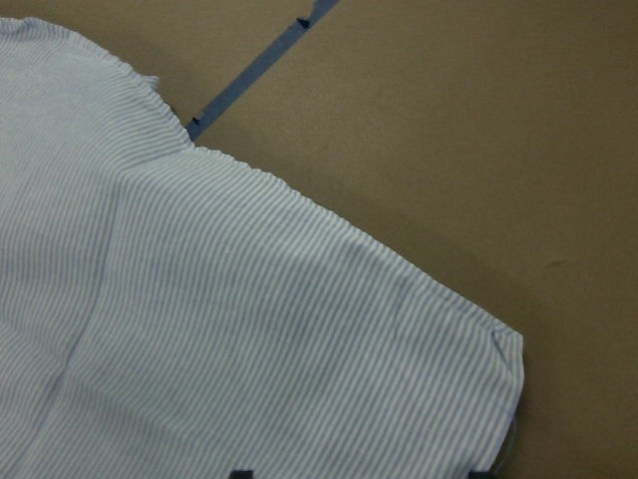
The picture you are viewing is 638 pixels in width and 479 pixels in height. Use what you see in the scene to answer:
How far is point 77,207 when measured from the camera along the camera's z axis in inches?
7.66

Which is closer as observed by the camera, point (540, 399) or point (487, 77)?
point (540, 399)

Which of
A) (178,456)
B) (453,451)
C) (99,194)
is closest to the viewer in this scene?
(453,451)

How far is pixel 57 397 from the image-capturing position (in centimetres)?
19.5

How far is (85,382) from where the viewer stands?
0.635 feet

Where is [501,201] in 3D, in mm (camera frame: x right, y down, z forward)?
(71, -14, 181)

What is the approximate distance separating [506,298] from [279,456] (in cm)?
10.0

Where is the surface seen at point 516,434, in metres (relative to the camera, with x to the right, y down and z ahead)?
(0.067, 0.067, 0.156)

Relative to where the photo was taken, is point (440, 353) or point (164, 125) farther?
point (164, 125)

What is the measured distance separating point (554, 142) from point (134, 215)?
172 mm

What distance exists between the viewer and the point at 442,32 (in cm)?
21.1

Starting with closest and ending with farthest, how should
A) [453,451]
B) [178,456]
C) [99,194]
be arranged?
[453,451] < [178,456] < [99,194]

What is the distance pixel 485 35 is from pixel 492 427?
163mm

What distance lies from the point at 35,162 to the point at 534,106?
0.218 meters

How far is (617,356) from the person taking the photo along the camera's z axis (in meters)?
0.156

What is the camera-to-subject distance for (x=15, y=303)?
0.206 m

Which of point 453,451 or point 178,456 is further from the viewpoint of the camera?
point 178,456

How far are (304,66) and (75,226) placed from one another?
0.125 m

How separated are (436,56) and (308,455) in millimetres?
173

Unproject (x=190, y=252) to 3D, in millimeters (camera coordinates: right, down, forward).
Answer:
(-51, 6, 181)

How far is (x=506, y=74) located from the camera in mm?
197

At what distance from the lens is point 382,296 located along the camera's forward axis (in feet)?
0.548

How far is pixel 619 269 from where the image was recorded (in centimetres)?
16.4
